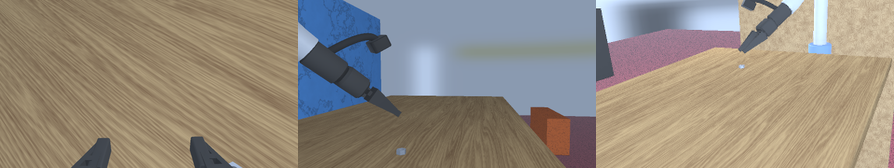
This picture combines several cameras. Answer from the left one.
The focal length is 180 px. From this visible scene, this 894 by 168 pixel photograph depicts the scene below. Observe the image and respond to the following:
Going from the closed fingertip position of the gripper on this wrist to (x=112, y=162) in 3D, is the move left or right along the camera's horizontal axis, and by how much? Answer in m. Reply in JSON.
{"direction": "left", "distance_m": 0.038}

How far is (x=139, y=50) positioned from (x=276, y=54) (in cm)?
17.4

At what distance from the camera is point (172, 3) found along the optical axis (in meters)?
0.299

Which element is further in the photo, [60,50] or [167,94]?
[60,50]

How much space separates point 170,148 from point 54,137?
0.129 m

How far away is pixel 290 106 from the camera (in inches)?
7.61

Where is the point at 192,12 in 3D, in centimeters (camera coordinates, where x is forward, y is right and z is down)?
(28.2, 6.6, -10.9)

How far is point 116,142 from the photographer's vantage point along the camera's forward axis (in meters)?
0.196

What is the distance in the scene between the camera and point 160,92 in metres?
0.220

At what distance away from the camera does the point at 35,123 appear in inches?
8.60

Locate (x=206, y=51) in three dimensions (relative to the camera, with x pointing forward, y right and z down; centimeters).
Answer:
(24.2, 7.6, -4.3)

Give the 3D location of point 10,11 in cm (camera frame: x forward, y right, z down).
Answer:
(34.1, -25.6, -13.4)

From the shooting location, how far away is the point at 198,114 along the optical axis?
201 mm

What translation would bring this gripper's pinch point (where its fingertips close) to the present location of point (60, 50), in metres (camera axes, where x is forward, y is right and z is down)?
(0.154, -0.133, -0.090)

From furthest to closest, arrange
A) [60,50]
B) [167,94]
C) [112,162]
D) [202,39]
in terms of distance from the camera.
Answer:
[60,50]
[202,39]
[167,94]
[112,162]

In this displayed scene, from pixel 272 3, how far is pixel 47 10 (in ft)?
1.208

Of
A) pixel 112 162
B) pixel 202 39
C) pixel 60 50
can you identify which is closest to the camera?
pixel 112 162

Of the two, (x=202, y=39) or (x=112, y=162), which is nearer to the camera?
(x=112, y=162)

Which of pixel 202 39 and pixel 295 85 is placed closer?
pixel 295 85

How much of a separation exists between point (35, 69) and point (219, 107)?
25.0cm

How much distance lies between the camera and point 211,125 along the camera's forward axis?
0.634ft

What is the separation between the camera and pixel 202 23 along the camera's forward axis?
0.268 metres

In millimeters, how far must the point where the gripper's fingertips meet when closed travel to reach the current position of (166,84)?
112

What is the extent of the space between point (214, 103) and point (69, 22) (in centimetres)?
25.9

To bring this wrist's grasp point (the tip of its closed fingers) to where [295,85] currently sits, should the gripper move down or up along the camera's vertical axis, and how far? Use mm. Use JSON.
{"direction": "up", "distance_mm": 38}

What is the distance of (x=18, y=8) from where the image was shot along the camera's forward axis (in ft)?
1.123

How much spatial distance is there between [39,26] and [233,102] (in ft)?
1.050
